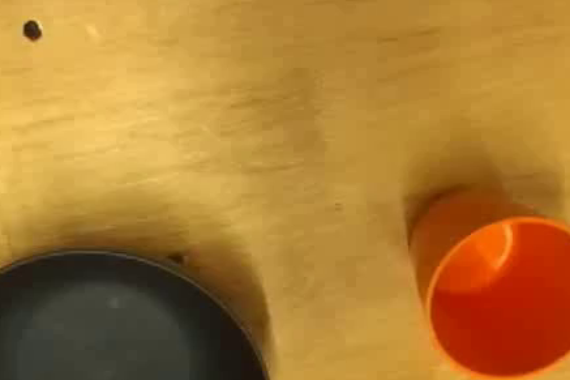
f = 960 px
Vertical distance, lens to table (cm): 48
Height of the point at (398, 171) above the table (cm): 0
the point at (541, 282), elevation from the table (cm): 4
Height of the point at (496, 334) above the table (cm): 6
